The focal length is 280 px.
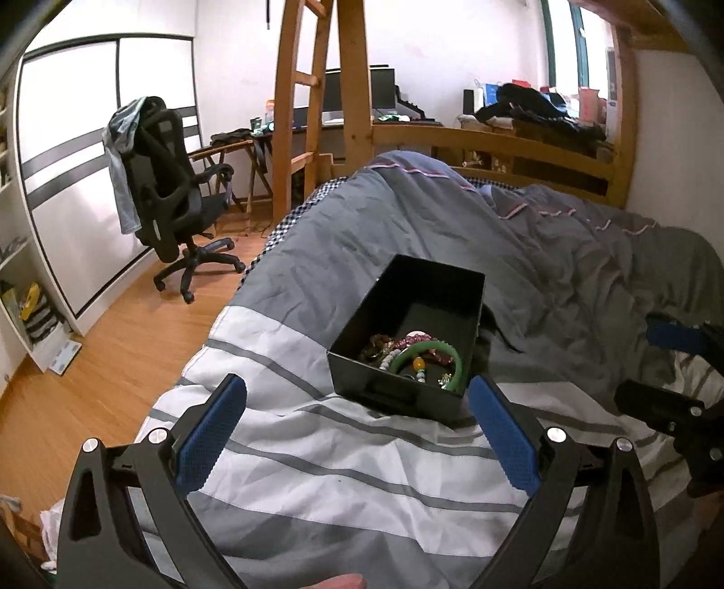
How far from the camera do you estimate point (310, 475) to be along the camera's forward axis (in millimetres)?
178

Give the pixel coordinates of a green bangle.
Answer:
(430, 351)

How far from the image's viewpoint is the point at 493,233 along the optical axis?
42.6 cm

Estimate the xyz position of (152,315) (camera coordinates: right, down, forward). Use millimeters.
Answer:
(-1134, 71, 1225)

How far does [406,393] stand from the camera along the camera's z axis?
0.215 metres

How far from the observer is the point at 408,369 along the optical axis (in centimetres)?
28.6

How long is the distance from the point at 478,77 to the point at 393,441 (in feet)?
7.274

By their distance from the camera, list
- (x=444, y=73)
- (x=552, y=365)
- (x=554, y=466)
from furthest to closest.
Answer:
(x=444, y=73) > (x=552, y=365) > (x=554, y=466)

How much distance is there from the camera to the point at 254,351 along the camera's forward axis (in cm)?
24.4

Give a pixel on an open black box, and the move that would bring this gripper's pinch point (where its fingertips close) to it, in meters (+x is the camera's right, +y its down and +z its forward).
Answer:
(398, 390), offset (0.032, 0.037, 0.087)

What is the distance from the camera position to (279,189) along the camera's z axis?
2.236 ft

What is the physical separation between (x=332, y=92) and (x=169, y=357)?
192.3 centimetres

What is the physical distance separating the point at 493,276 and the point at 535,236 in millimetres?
211

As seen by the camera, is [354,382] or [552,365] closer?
[354,382]

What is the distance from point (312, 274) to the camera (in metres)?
0.342

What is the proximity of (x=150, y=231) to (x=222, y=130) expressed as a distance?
146.9 cm

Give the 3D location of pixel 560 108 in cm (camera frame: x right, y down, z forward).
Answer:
(91.6, -88.1, 78.4)

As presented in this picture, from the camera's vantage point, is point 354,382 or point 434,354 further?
point 434,354

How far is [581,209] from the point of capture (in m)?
0.567

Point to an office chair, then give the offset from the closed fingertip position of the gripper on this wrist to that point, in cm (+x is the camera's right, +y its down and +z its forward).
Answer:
[172, 200], offset (-86.5, -50.7, 89.2)
